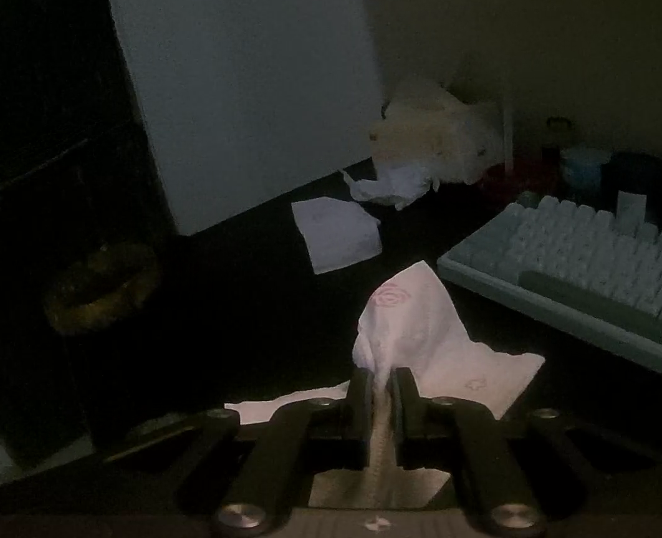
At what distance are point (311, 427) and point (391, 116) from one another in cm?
53.7

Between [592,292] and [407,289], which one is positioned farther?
[592,292]

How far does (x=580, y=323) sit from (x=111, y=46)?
1.167 meters

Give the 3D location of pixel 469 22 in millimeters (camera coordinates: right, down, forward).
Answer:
(187, -354, 575)

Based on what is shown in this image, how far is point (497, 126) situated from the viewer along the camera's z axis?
50.4 centimetres

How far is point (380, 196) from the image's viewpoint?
0.525 m

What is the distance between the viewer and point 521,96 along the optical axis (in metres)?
0.560

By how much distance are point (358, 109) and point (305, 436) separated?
0.855 metres

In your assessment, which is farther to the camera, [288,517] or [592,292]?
[592,292]

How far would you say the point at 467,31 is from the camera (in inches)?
23.12

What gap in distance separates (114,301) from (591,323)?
1.316 ft

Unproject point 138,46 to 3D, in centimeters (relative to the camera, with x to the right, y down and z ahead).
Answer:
(-47.5, -52.8, 95.5)

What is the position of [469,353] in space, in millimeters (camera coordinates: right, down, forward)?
(48, 30, 156)

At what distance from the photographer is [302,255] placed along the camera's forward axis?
46.1cm

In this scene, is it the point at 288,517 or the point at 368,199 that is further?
the point at 368,199

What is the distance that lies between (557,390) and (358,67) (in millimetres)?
730

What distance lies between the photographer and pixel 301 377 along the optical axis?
318mm

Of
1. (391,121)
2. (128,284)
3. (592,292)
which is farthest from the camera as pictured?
(391,121)

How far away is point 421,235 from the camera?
44.5 cm

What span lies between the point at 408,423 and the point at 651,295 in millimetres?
263

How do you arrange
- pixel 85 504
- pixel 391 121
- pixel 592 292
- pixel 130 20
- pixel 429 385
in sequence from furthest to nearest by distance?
pixel 130 20, pixel 391 121, pixel 592 292, pixel 429 385, pixel 85 504

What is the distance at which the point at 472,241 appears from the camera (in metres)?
0.373

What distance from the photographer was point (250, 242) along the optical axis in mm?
516
